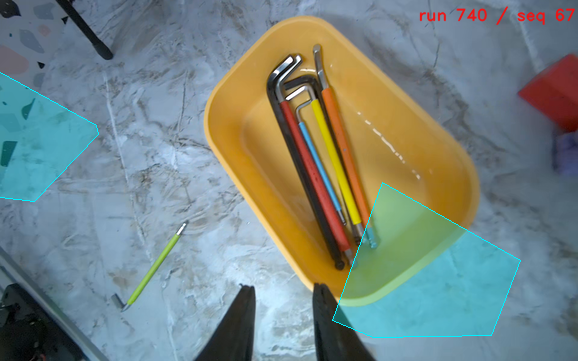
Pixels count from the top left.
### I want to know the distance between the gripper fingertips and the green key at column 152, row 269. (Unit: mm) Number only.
277

